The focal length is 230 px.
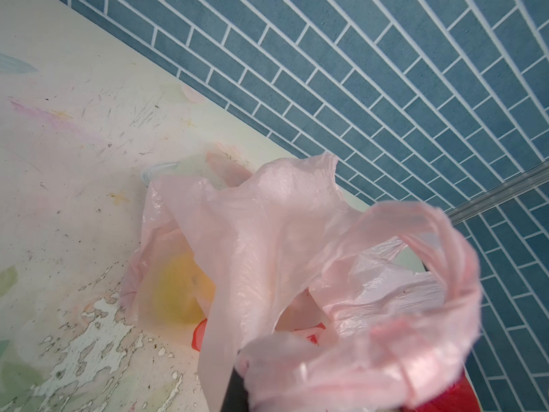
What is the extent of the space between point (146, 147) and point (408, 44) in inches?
20.87

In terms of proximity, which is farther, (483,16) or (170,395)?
(483,16)

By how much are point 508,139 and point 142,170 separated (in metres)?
0.853

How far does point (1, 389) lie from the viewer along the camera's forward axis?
0.468 feet

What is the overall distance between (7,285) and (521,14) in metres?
0.828

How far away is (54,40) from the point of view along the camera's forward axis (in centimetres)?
35.6

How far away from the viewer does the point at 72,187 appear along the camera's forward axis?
25.2 centimetres

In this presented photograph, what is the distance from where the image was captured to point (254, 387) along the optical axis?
0.067 meters

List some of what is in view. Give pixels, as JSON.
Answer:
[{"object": "translucent pale-pink plastic bag", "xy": [258, 228]}]

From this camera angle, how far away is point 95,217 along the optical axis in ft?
0.823

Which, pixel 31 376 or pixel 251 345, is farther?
pixel 31 376

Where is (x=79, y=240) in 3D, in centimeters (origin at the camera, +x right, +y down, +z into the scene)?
(-21.4, 3.5, 22.8)

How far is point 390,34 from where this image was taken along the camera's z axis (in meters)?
0.499

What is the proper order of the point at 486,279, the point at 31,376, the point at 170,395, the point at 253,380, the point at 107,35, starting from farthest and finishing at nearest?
the point at 486,279
the point at 107,35
the point at 170,395
the point at 31,376
the point at 253,380

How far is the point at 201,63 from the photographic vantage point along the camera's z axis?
51.8 cm

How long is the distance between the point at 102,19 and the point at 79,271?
50.1cm

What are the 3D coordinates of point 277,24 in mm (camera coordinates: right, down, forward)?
(1, -325, 478)

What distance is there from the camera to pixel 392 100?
22.99 inches
